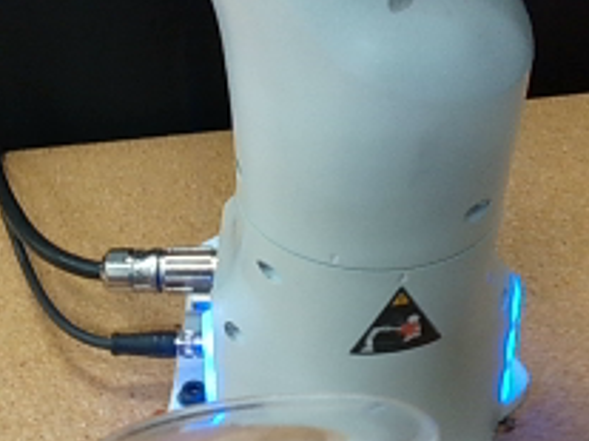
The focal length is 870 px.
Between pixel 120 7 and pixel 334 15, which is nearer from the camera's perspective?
pixel 334 15

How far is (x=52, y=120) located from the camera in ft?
2.074

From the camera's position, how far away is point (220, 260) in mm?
412

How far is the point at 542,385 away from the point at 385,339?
0.158 m

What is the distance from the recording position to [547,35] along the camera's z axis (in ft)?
2.350

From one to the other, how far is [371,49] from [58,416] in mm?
273

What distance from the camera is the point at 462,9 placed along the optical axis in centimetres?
28.7

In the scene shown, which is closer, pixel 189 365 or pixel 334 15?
pixel 334 15

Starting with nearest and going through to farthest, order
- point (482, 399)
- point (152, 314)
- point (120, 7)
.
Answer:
point (482, 399)
point (152, 314)
point (120, 7)

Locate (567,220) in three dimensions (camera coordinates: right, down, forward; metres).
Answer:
(0.177, 0.000, 0.576)

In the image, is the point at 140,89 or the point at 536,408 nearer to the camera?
the point at 536,408

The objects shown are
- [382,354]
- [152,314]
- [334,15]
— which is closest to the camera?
[334,15]

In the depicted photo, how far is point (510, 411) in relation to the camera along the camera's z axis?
44.7 cm

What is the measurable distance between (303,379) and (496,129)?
0.131 m

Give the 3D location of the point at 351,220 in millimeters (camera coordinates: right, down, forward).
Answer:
(20, 0, 311)

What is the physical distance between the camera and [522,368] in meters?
0.462

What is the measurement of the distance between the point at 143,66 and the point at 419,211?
360mm

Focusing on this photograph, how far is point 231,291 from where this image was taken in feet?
1.228

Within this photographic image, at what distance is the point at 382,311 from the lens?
1.103 ft

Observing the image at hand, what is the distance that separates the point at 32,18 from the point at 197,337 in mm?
275

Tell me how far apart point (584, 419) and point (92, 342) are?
10.02 inches

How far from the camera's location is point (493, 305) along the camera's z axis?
1.236 ft

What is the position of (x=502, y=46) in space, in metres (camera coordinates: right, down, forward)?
(0.068, -0.057, 0.293)
